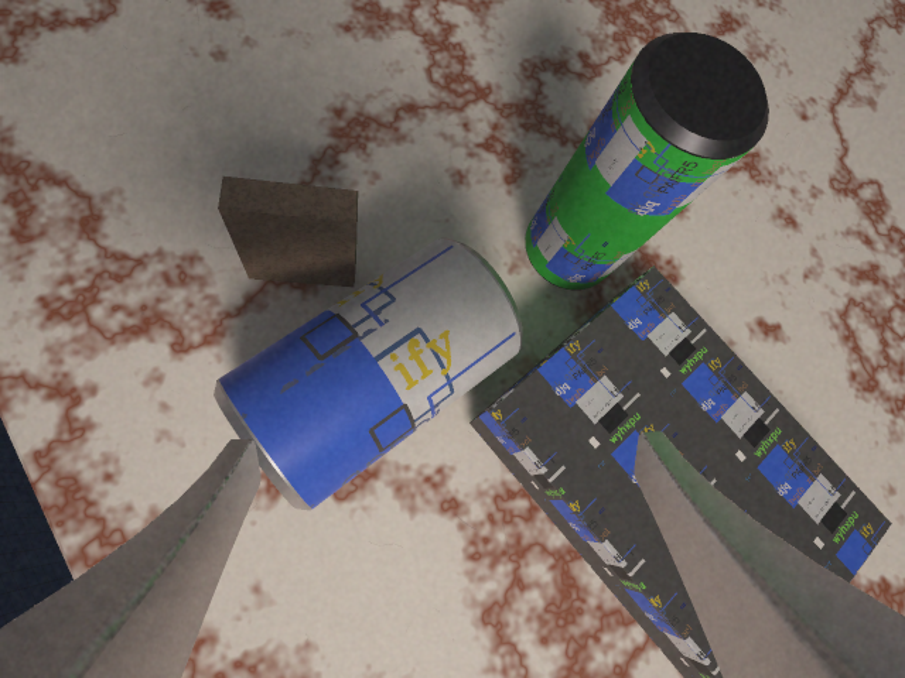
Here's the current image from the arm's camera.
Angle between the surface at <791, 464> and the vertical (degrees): 90 degrees
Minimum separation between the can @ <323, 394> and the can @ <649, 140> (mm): 47mm
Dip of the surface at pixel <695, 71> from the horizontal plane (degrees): 0 degrees
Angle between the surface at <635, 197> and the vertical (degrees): 0 degrees
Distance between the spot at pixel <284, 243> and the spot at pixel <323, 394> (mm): 76mm
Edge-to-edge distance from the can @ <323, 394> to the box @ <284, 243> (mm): 14mm
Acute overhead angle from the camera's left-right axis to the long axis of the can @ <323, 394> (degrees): 38 degrees
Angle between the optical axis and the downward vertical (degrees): 19 degrees
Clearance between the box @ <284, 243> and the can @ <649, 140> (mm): 93mm
